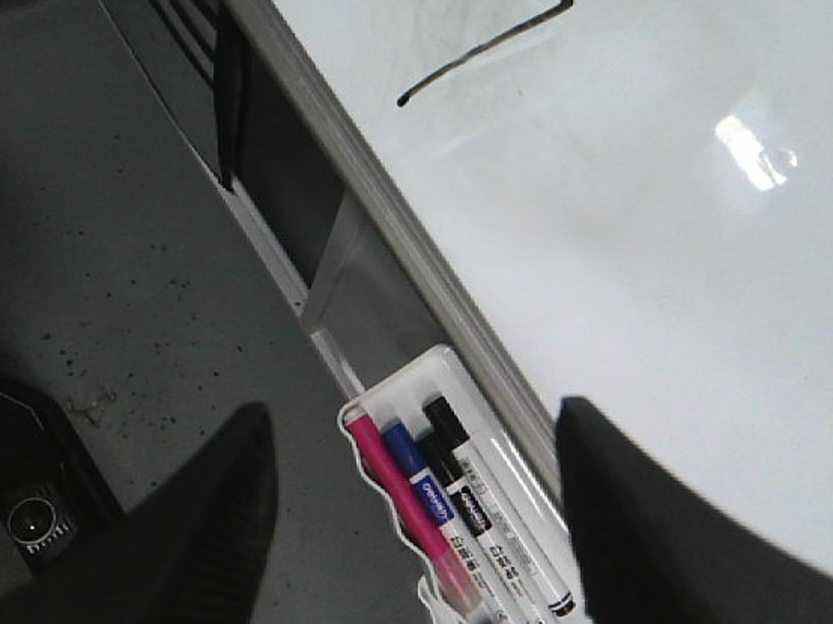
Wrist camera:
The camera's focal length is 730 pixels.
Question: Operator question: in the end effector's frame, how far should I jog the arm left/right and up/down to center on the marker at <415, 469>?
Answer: Shift 0.002 m to the left and 0.204 m down.

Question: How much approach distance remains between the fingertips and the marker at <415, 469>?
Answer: Close to 0.266 m.

